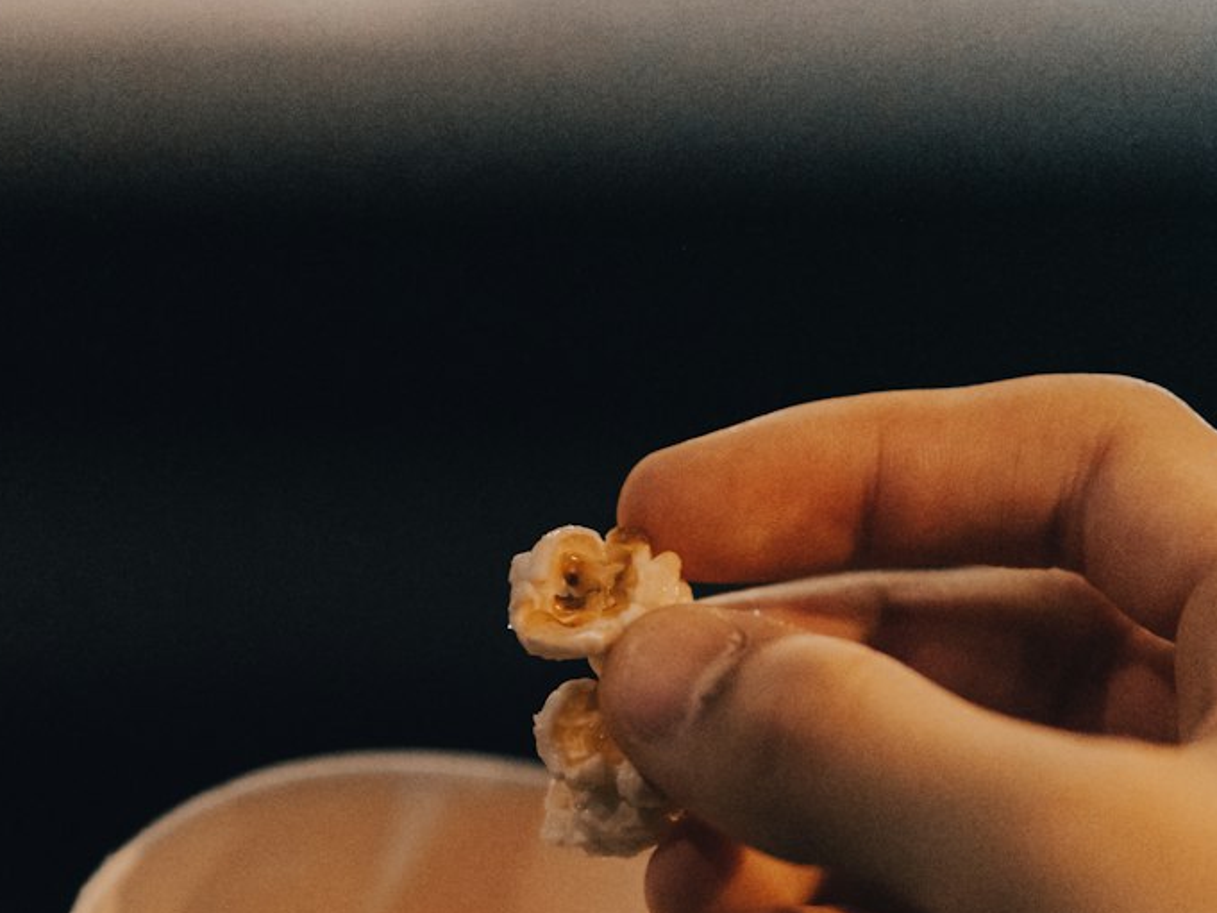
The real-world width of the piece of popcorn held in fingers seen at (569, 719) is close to two centimetres.
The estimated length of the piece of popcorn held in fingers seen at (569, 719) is four centimetres.
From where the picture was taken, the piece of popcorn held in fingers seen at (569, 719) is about forty-four centimetres away.
